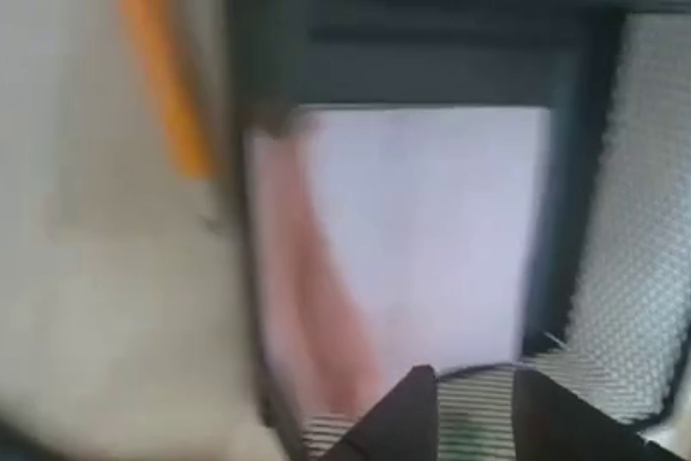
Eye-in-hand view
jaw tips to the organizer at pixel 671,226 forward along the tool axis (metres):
0.047
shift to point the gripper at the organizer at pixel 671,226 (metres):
0.057 to the right, then 0.025 up
